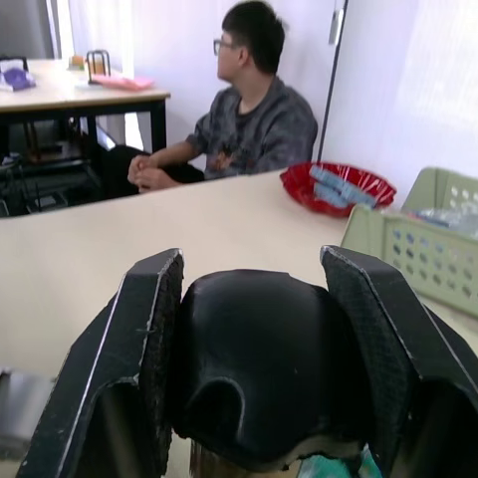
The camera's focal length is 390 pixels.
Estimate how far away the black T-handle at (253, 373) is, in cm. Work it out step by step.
True size ≈ 3.6 cm
Edge pixels: (173, 373), (365, 373)
Size in the image = 365 − 173 = 192 px
Depth = focal length × true size / size in the image = 390 × 3.6 / 192 = 7.3 cm
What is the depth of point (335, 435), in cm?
6.3
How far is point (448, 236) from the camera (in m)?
0.47
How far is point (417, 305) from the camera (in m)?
0.07
